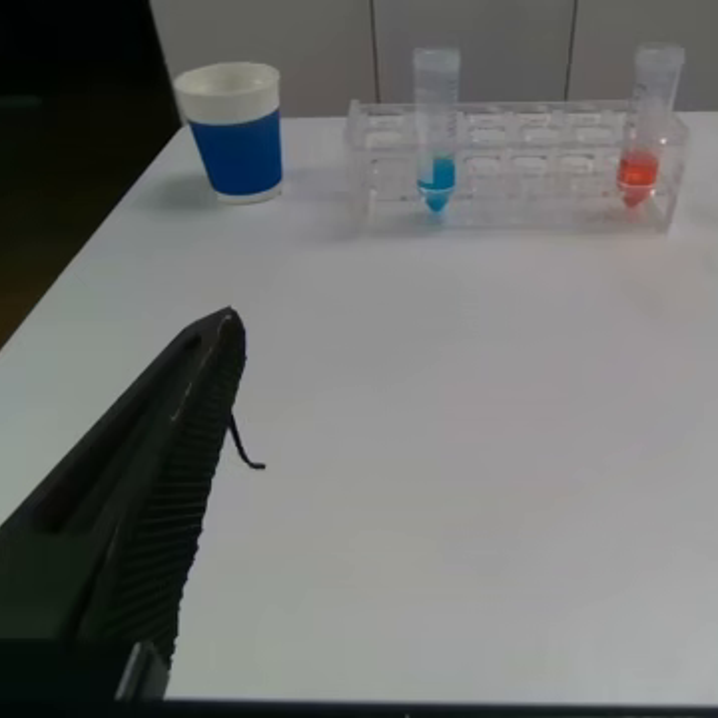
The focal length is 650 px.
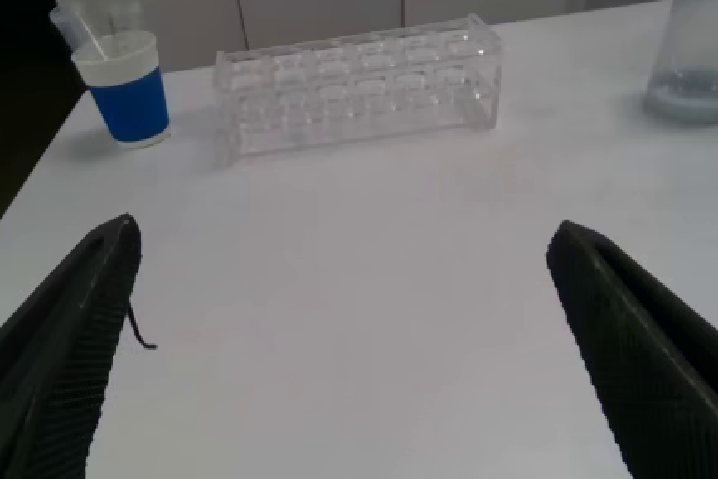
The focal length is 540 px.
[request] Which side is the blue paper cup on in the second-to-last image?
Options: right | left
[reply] left
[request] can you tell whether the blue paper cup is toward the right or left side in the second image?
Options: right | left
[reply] left
